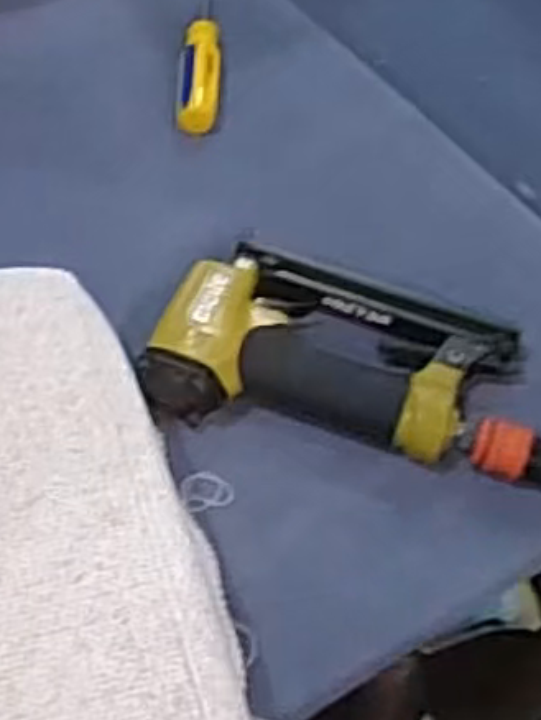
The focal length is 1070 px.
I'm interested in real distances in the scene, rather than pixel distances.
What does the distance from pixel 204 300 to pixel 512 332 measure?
0.597 feet

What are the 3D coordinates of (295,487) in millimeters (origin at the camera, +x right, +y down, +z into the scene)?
(12, 68, 615)

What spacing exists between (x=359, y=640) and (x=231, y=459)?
0.114 m

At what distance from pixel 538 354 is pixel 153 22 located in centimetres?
40.2

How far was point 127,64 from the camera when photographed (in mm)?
800

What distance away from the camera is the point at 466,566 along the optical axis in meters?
0.602

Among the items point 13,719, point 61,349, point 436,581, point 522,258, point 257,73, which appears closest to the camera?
point 13,719

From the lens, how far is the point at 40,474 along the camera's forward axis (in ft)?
1.630

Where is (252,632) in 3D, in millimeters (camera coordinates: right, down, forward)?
(-10, 131, 554)

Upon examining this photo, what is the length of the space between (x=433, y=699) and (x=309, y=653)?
0.843 m

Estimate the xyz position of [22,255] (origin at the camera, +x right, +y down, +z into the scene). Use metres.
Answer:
(-0.161, -0.067, 0.685)

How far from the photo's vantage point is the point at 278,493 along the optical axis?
61.0 cm

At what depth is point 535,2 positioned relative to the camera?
2.855ft

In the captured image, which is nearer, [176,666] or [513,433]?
[176,666]

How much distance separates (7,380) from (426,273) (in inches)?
11.68

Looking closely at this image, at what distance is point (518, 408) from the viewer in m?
0.663

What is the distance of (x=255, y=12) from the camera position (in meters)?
0.859

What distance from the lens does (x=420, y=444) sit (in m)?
0.607

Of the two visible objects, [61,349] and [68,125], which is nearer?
[61,349]

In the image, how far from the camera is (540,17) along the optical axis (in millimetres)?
858

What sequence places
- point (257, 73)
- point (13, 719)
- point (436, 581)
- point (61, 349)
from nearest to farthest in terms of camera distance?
point (13, 719) → point (61, 349) → point (436, 581) → point (257, 73)

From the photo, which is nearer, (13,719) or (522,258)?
(13,719)
